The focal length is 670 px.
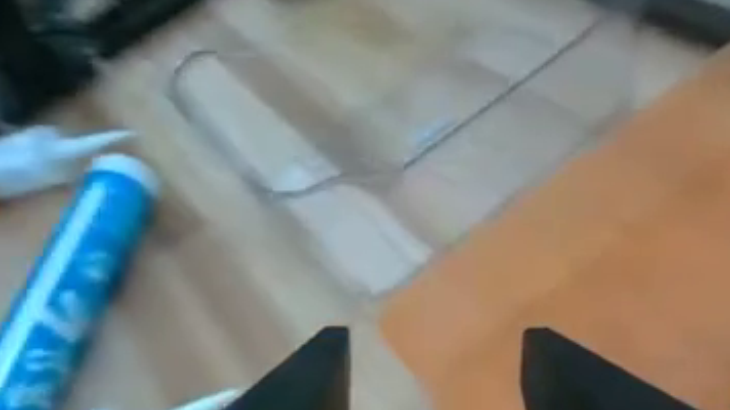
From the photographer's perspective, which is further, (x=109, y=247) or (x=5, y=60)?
(x=5, y=60)

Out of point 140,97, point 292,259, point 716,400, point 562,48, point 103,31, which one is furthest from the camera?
point 103,31

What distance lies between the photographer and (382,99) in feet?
1.648

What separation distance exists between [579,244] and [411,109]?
0.187 metres

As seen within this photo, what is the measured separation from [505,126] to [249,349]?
8.64 inches

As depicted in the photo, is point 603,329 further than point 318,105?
No

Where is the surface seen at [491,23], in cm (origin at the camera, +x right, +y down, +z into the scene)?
(9.8, -14.0, 52.0)

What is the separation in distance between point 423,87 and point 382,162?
7.7 cm

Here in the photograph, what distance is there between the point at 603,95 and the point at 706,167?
93mm

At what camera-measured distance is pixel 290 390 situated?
8.0cm

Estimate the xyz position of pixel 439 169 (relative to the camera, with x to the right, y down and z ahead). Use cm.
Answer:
(4.9, -2.3, 43.6)

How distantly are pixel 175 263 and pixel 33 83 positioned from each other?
0.306 m

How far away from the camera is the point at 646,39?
454 millimetres

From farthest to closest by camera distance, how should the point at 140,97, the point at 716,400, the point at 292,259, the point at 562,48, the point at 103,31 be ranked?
the point at 103,31 → the point at 140,97 → the point at 562,48 → the point at 292,259 → the point at 716,400

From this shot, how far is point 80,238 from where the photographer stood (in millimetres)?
429

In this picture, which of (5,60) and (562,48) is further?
(5,60)

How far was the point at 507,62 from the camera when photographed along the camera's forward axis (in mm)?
485

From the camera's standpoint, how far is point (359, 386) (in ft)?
1.150

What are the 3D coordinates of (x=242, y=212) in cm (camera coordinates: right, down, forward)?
(-8.5, 0.5, 46.7)

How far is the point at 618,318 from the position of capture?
0.328m

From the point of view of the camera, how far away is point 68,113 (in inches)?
24.85

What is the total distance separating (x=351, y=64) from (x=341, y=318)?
24.1 centimetres

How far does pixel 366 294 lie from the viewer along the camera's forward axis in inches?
15.31
